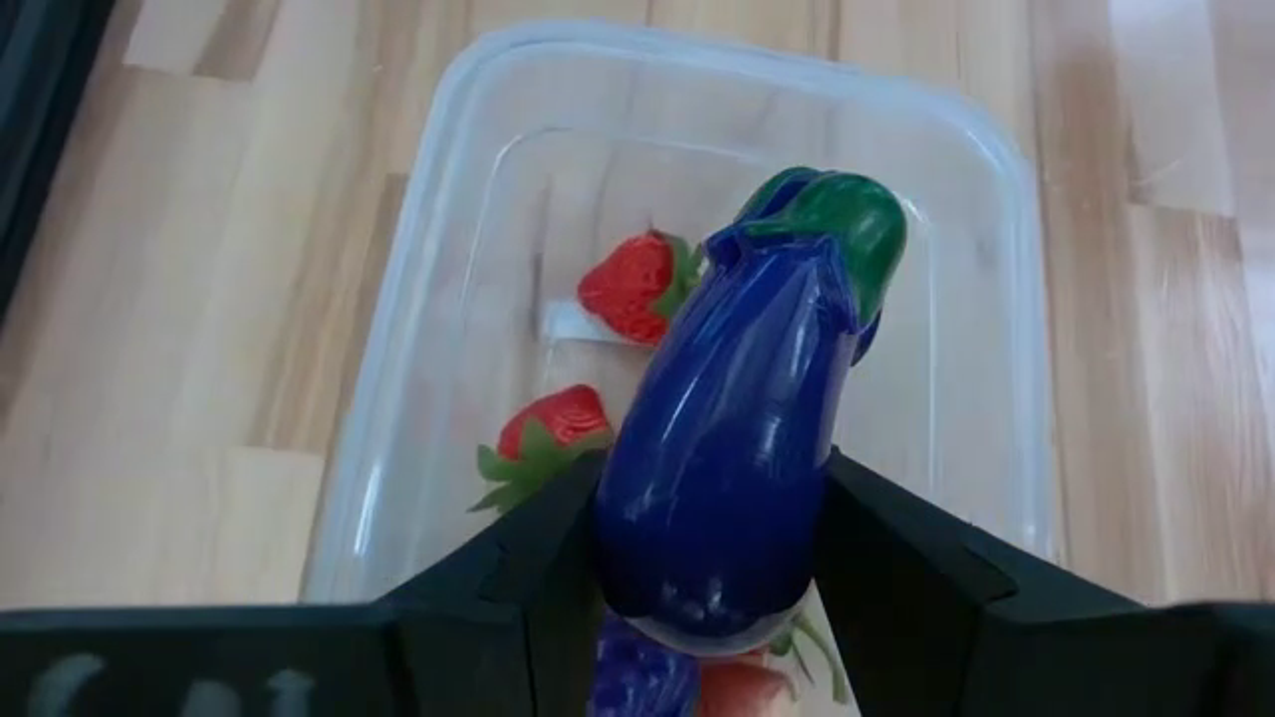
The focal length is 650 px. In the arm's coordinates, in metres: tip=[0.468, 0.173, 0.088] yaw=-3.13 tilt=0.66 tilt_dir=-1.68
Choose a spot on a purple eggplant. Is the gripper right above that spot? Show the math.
Purple eggplant: pixel (742, 431)
Where the gripper would land: (703, 478)
Offset right in the picture: about 0.000 m
Offset up in the picture: about 0.002 m
Picture right, in the arm's axes = (cos(yaw), sin(yaw)) = (cos(-3.13), sin(-3.13)) = (-1.000, -0.012)
Picture up, in the arm's axes = (-sin(yaw), cos(yaw)) = (0.012, -1.000)
Move = offset right * picture right + offset up * picture up = 0.000 * (-1.000, -0.012) + 0.002 * (0.012, -1.000) = (0.000, -0.002) m
New position = tip + move = (0.468, 0.173) + (0.000, -0.002) = (0.468, 0.171) m
Length of the move = sqrt(0.000^2 + (-0.002)^2) = 0.002 m
Lined up (within 0.02 m)? 0.002 < 0.02, so yes
